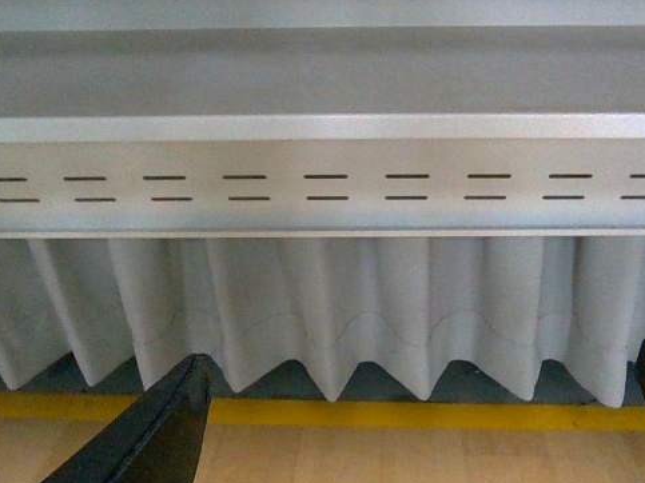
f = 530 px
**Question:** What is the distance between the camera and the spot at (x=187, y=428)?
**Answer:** 91 millimeters

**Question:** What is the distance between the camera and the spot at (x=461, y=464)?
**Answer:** 720 millimeters

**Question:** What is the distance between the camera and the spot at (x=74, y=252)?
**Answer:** 781 millimeters

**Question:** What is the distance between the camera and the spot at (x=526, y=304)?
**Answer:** 717 millimeters

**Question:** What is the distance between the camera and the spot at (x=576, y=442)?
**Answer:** 726 millimeters

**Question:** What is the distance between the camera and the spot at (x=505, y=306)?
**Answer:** 729 millimeters

